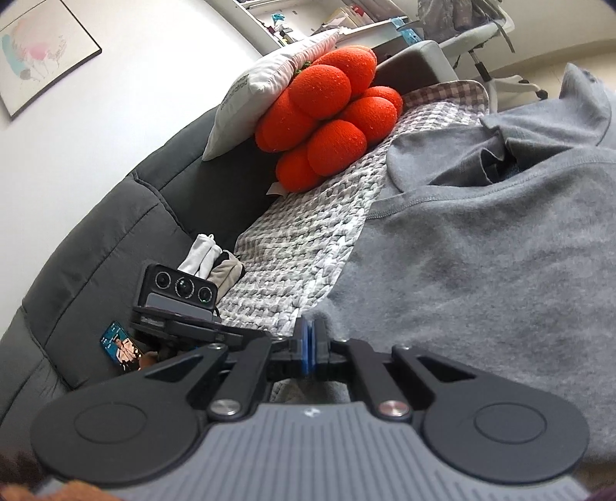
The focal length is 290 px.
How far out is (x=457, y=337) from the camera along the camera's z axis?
11.8 centimetres

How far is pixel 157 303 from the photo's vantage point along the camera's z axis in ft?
0.808

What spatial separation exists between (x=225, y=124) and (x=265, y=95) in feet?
0.527

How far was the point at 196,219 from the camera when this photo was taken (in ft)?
2.489

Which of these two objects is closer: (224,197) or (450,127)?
(450,127)

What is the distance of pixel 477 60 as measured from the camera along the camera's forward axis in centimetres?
106.7

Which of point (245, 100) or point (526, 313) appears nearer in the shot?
point (526, 313)

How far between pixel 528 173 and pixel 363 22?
2.030 metres

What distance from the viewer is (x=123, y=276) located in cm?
62.1

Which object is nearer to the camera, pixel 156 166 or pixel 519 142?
pixel 519 142

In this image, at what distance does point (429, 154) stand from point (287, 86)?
416 millimetres

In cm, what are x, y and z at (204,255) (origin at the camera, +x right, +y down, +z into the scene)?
(-19.7, -0.2, 51.3)

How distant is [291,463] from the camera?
0.130ft

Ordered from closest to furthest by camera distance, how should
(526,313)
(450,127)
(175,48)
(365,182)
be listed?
(526,313)
(450,127)
(365,182)
(175,48)

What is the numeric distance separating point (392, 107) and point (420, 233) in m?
0.480

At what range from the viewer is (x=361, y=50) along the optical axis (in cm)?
51.4

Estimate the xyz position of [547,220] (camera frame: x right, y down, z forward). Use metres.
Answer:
(0.127, -0.019, 0.114)

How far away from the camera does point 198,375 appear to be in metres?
0.071

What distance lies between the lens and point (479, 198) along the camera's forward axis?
15.6cm

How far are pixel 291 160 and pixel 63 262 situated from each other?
0.709 meters

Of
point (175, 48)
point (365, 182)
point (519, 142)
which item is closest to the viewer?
point (519, 142)

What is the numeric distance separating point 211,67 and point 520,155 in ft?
4.443

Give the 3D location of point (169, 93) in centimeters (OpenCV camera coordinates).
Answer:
(-58.1, -67.8, 94.7)
